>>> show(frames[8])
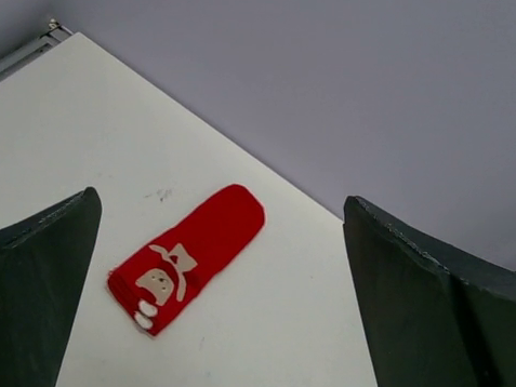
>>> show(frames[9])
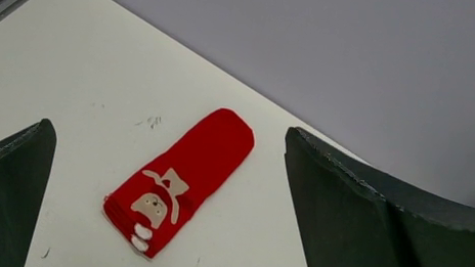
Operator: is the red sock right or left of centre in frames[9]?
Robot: left
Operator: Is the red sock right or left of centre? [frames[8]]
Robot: left
